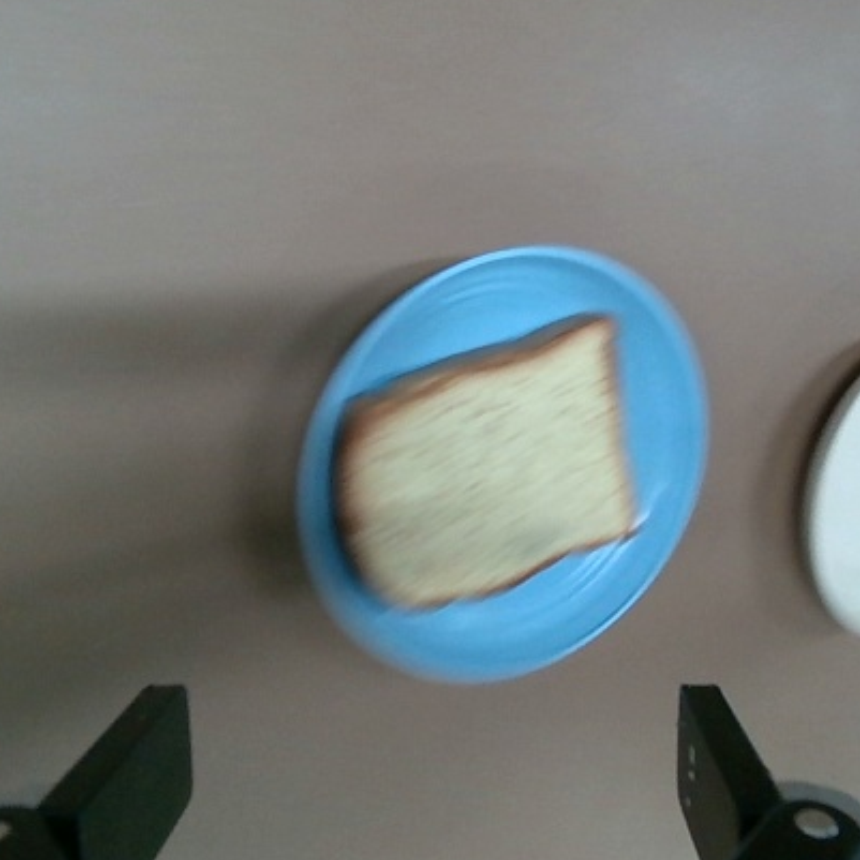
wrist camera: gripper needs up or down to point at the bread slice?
up
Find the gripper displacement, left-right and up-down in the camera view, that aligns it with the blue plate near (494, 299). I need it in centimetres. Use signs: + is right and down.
(+1.2, -8.4)
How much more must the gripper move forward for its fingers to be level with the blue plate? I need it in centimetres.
21.1
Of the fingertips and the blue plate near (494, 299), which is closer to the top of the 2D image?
the blue plate near (494, 299)
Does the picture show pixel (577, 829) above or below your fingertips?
below
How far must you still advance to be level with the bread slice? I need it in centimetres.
19.2
